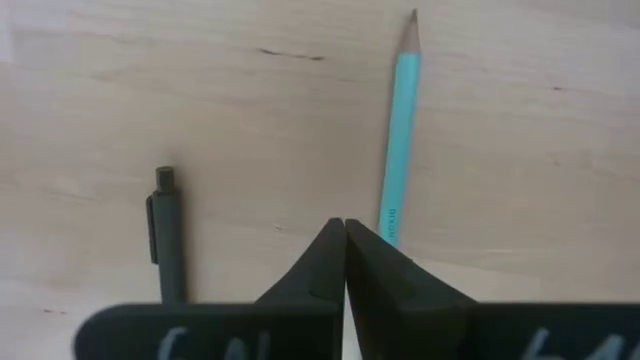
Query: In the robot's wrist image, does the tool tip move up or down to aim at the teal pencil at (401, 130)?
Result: Up.
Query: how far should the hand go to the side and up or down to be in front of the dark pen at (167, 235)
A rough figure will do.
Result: Left: 3 inches / down: 0 inches.
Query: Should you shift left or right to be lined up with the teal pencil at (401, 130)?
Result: Right.
